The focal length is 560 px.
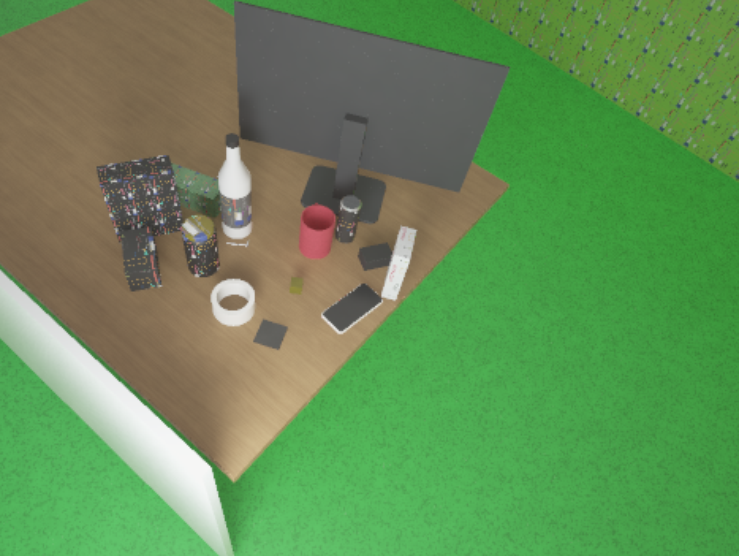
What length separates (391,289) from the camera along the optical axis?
1.369 metres

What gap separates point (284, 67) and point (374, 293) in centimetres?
57.3

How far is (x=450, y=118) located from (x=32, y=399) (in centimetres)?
162.2

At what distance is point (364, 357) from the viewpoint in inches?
83.76

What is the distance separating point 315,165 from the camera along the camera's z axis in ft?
5.366

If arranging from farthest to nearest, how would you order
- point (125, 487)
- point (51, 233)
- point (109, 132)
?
1. point (125, 487)
2. point (109, 132)
3. point (51, 233)

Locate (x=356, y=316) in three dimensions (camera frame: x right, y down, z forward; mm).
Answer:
(-31, 92, 1350)

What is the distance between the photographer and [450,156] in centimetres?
140.3

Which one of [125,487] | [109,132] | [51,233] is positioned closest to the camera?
[51,233]

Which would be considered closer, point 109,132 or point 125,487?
point 109,132

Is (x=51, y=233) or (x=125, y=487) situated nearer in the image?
(x=51, y=233)

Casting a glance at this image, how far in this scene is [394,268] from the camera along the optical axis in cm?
130.3

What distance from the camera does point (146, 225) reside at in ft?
4.465

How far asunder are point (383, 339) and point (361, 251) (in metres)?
0.819

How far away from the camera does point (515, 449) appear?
2.010 meters

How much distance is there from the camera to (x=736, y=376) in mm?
2348

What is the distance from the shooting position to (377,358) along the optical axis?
6.996 feet

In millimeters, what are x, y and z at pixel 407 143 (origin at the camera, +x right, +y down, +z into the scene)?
(93, -332, 1396)

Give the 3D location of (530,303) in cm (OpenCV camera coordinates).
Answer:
(68.1, 10.8, 240.1)

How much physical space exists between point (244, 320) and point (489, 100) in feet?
2.439

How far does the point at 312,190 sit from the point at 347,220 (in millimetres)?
212

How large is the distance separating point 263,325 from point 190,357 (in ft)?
0.584
